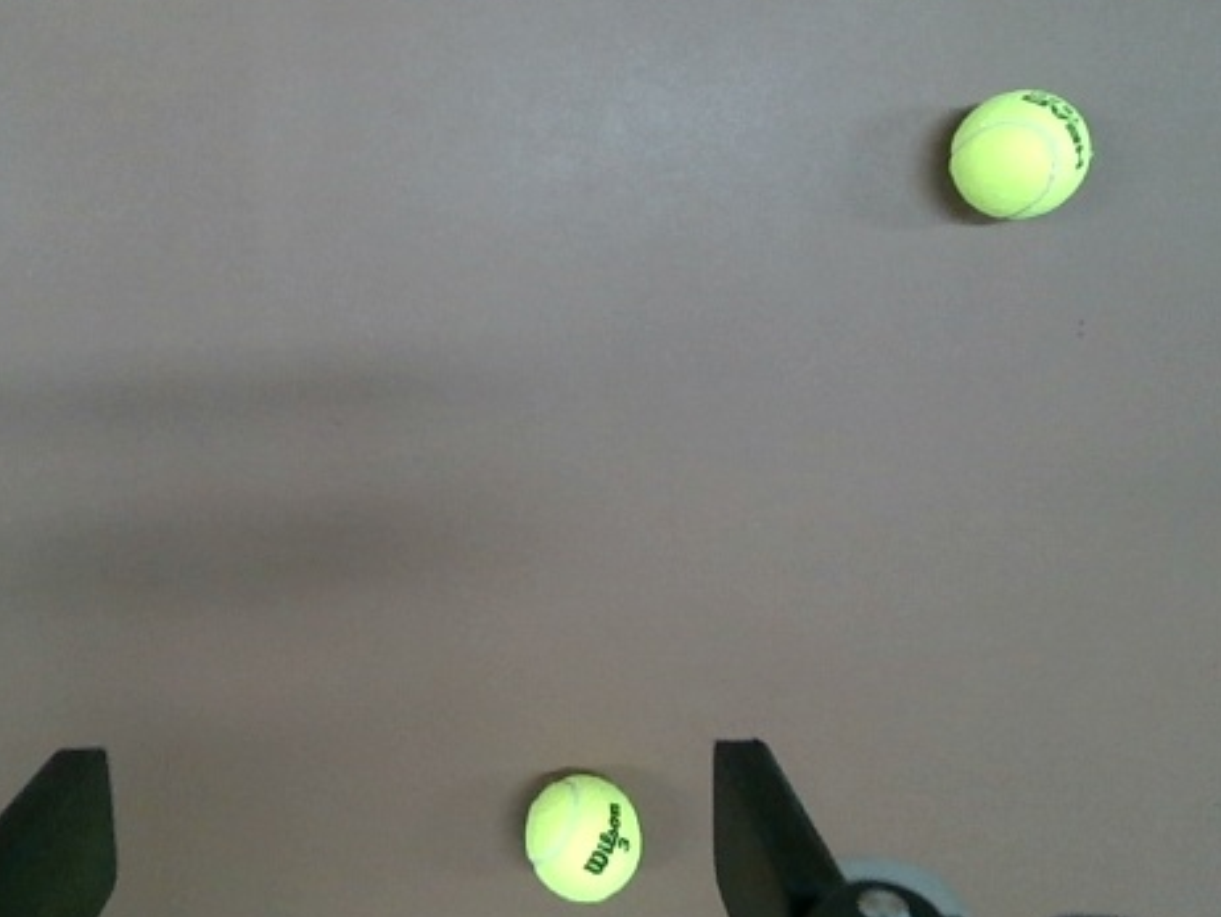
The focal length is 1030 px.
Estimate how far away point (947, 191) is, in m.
0.57
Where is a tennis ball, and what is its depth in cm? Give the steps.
Pixel: (1024, 144)
Edge pixels: (1020, 91), (1020, 218)
Span in pixels = 218 - 91 = 127 px
Actual span: about 6.5 cm
Distance from the camera = focal length * actual span / span in pixels = 1030 * 6.5 / 127 = 52.7 cm
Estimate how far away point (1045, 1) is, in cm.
55.4
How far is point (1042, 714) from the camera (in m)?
0.62
